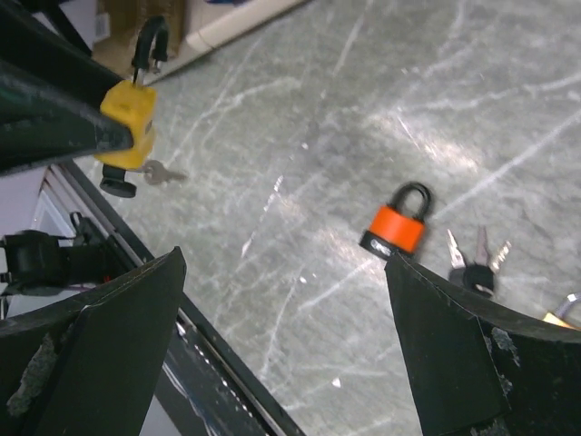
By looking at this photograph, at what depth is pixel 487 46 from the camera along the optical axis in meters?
0.287

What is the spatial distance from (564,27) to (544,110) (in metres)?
0.060

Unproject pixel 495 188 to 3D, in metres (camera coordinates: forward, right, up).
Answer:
(0.281, 0.157, 0.022)

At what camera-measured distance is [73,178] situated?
686 mm

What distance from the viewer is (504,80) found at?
280 mm

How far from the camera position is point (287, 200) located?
395 mm

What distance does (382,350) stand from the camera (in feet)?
1.077

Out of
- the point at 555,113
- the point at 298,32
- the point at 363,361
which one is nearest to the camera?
the point at 555,113

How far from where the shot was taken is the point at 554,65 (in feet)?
0.860

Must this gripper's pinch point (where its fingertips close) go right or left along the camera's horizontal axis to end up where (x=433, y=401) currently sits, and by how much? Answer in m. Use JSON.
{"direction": "right", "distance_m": 0.043}

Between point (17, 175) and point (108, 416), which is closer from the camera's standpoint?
point (108, 416)

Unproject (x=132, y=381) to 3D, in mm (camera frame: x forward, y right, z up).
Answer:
(103, -48, -48)

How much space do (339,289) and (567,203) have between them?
201 mm

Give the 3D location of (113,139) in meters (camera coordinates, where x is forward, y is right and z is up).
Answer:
(0.196, -0.101, 0.042)

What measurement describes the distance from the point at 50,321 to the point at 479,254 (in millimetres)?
289

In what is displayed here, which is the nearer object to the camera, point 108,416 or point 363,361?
point 108,416

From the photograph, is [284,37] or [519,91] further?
[284,37]

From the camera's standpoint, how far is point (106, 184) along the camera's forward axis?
0.728 ft

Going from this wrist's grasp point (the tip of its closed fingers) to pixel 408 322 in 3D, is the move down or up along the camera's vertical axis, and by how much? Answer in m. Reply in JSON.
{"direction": "down", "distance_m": 0.017}

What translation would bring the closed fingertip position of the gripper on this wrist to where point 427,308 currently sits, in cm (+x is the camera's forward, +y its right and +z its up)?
(-4.6, 4.3, -0.8)

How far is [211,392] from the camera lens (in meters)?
0.448

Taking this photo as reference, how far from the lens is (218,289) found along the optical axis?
0.451 meters

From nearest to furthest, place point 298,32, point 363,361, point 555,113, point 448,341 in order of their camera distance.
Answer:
point 448,341
point 555,113
point 363,361
point 298,32

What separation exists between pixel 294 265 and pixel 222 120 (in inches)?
8.28

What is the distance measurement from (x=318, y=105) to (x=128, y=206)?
0.367 metres

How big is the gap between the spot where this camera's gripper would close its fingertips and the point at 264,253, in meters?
0.264

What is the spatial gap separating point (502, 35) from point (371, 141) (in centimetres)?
13.2
